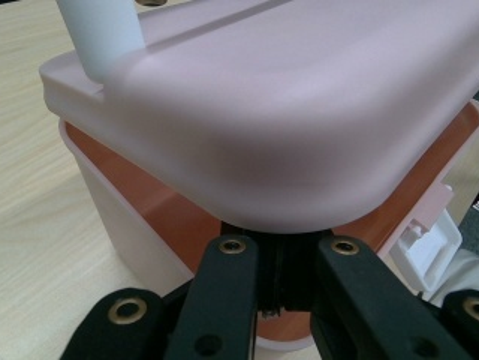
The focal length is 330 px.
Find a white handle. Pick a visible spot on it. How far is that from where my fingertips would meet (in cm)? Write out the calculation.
Where the fingertips would meet: at (268, 201), depth ≈ 11.4 cm
White handle: at (101, 20), depth ≈ 7.4 cm
Ahead = object depth - fingertip depth = 7.4 - 11.4 = -4.0 cm
Right of the fingertips ≈ -4.2 cm
Down from the fingertips ≈ -4.4 cm
Total distance = √(ahead² + right² + down²) = √((-4.0)² + (-4.2)² + (-4.4)²) = 7.3 cm
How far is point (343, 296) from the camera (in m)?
0.062
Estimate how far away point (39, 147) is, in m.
0.301
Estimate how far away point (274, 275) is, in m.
0.084
